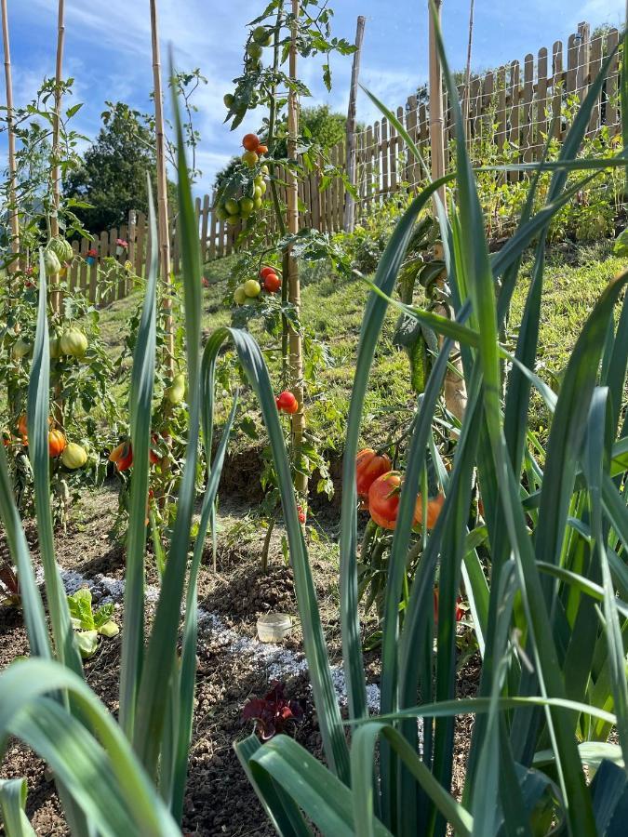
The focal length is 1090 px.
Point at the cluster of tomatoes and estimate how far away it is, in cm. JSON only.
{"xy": [251, 192], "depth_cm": 290.4}
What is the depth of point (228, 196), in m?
2.892
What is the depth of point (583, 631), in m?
1.552
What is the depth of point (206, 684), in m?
2.613
